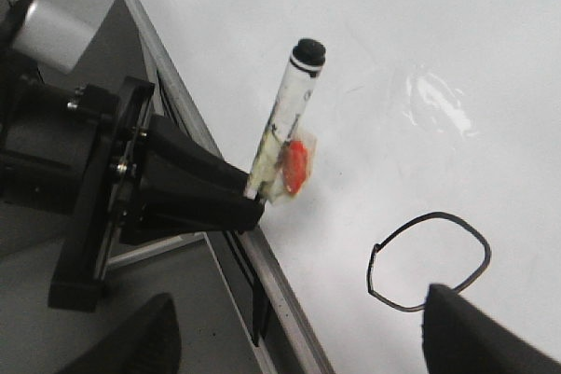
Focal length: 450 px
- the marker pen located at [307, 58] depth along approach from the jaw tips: 3.9in
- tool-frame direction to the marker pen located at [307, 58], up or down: up
